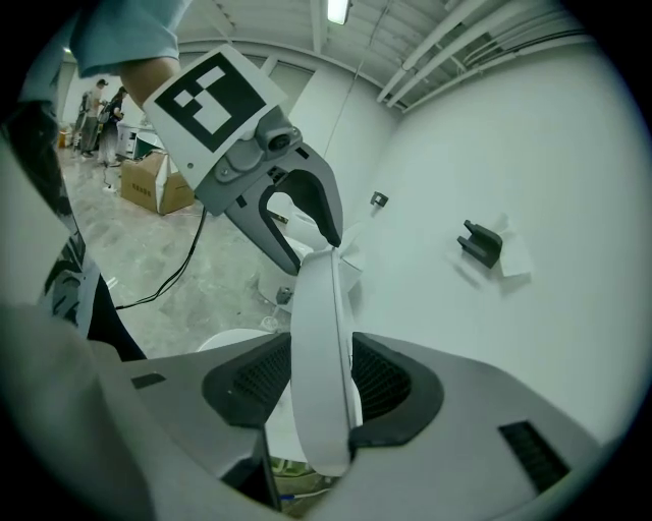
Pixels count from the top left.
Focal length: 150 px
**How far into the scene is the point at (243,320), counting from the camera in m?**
Close to 0.882 meters.

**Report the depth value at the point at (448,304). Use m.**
About 0.502 meters from the camera.

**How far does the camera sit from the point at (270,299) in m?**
Around 1.099 meters.

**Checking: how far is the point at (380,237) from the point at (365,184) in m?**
I'd say 1.333 meters.

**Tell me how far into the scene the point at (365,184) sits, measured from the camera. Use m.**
Its depth is about 2.127 meters.

